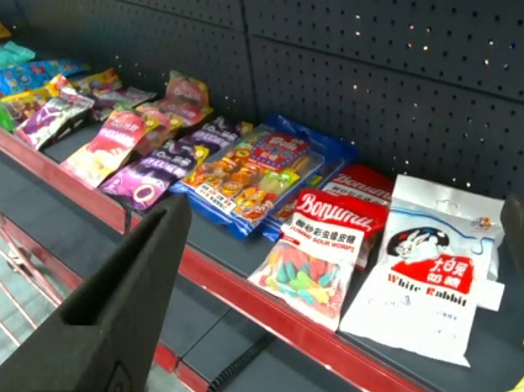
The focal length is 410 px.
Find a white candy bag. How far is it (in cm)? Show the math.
Position in the image: (428, 285)
Opposite edges: (380, 252), (502, 291)
Size in pixels = √((502 - 380)² + (291 - 252)²) = 128 px
Real size ≈ 14.4 cm
Distance = focal length × real size / size in pixels = 410 × 14.4 / 128 = 46.1 cm
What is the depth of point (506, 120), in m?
0.512
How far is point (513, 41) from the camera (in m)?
0.455
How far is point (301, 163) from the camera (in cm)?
62.6
